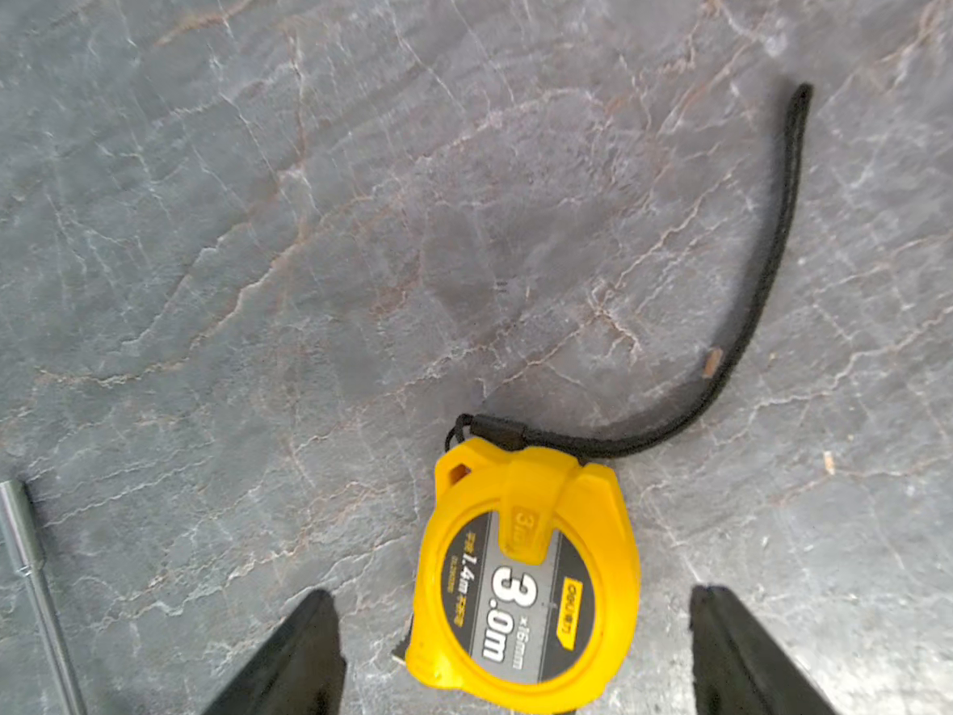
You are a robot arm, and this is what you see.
**How far do I shift left or right to line up with the tape measure near x=529, y=557? Answer in inches. Just the number. Use signs: + is left.**
-0.2

**how far forward must the claw go to be level with the tape measure near x=529, y=557
Answer in inches. Just the number.**
1.3

